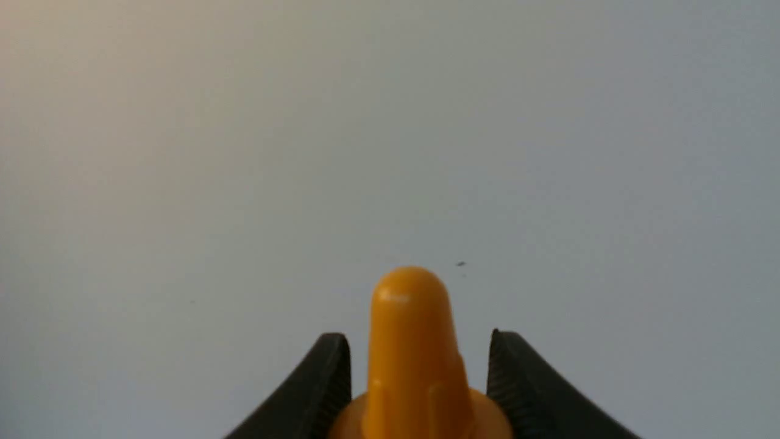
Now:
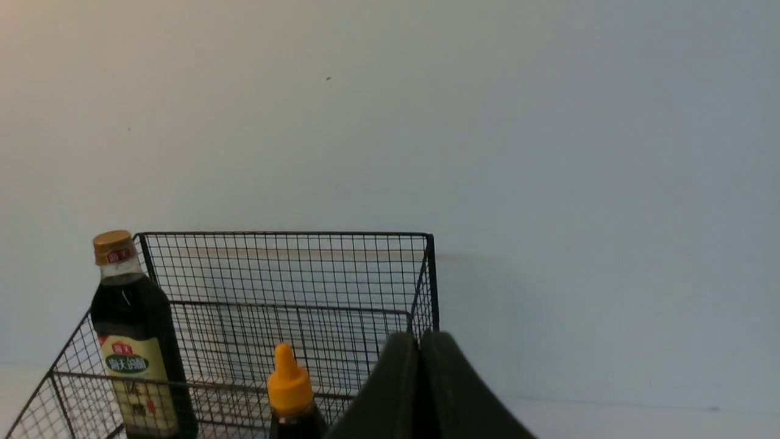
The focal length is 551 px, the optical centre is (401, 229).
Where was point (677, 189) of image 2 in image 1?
out of view
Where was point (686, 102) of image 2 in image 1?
out of view
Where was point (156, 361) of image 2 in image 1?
out of view
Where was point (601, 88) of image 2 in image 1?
out of view
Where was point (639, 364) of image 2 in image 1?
out of view
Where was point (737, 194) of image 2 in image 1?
out of view
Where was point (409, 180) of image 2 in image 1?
out of view
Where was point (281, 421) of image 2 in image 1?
out of view
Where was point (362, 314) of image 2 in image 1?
out of view
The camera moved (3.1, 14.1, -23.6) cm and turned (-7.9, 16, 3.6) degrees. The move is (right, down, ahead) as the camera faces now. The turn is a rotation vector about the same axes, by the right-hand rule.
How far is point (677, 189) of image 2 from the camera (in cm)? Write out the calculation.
Match in image 1: out of view, so can't triangulate
Depth by eye ~ 53.5 cm
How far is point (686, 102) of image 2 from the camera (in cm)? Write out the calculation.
Match in image 1: out of view, so can't triangulate
Depth by eye ~ 50.1 cm
